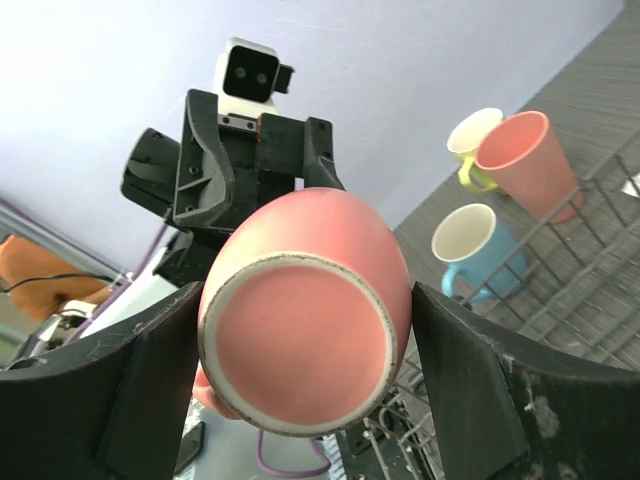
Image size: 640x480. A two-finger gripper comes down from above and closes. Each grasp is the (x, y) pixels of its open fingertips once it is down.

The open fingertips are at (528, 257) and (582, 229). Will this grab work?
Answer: No

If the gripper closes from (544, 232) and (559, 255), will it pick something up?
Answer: Yes

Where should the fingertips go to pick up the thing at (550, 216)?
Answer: [[520, 258], [555, 258]]

